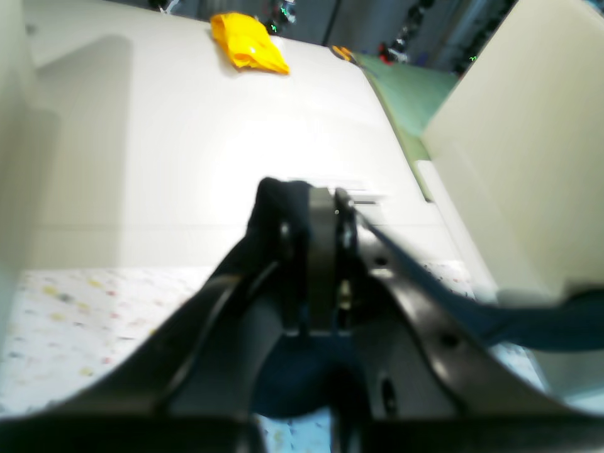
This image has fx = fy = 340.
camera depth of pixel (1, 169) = 0.52 meters.
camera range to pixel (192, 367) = 0.06 meters.
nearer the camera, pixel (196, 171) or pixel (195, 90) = Pixel (196, 171).
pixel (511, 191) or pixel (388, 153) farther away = Pixel (388, 153).
